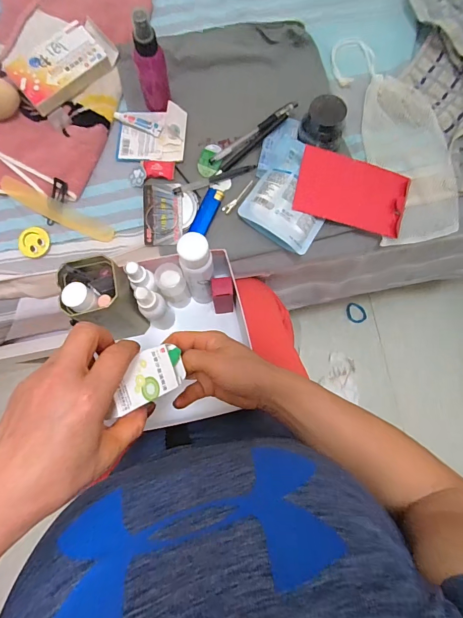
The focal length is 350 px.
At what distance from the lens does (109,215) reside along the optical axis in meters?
0.496

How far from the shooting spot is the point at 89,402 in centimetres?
22.3

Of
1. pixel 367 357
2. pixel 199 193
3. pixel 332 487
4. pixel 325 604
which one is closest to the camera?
pixel 325 604

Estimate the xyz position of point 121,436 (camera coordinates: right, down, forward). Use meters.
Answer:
(-0.082, 0.095, 0.260)

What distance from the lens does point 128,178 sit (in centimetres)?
49.8

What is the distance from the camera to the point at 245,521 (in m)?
0.222

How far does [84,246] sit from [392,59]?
0.526m

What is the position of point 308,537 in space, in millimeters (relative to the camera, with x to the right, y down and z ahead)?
(46, 137, 209)

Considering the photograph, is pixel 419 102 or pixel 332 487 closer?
pixel 332 487

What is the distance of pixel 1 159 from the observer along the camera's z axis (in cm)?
47.7

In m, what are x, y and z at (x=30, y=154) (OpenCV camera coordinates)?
(-0.278, -0.212, 0.482)

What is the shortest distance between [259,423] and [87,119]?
1.566 feet

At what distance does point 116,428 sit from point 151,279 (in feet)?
0.697

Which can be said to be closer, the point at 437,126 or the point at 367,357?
the point at 437,126

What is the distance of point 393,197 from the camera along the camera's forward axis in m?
0.482

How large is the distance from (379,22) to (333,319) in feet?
2.047

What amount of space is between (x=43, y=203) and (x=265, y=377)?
390 millimetres

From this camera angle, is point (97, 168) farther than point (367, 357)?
No

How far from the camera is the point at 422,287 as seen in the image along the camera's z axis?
0.923 meters

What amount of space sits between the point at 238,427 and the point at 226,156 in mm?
363

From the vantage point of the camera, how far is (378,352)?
944 millimetres

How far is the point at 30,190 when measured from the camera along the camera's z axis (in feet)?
1.584

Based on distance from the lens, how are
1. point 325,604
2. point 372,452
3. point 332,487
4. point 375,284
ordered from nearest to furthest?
point 325,604 < point 332,487 < point 372,452 < point 375,284
